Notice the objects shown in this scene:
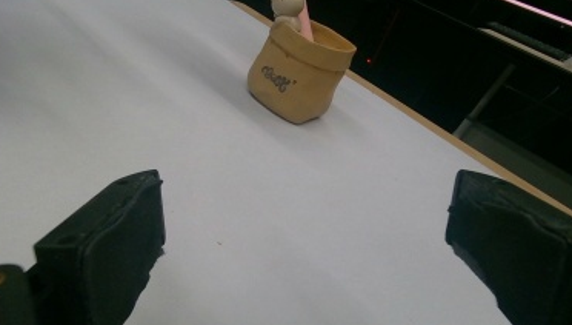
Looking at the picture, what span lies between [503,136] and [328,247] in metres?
1.611

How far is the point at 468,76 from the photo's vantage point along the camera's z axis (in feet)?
4.884

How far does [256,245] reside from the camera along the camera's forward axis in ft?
0.615

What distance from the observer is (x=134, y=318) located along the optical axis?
13.6cm

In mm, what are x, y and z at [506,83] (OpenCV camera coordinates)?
(932, -332, 1429)

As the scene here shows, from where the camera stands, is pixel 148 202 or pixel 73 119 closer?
pixel 148 202

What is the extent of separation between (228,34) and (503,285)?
44.5 centimetres

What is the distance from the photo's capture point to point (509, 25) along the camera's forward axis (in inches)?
51.77

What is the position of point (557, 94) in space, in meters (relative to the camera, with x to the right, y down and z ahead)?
(1.100, -0.275, 1.376)

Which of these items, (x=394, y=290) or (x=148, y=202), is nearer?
(x=148, y=202)

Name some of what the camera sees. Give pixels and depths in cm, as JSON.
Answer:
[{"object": "tan sack-shaped pot", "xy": [302, 70], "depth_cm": 28.6}]

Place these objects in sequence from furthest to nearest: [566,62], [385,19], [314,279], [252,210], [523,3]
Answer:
[385,19] > [523,3] > [566,62] > [252,210] > [314,279]

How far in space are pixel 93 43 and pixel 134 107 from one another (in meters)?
0.108

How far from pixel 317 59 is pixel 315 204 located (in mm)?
123

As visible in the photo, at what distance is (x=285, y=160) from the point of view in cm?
26.3

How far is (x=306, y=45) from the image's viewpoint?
27.5 cm

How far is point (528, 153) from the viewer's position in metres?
1.440

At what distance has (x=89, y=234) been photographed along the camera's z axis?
0.199ft
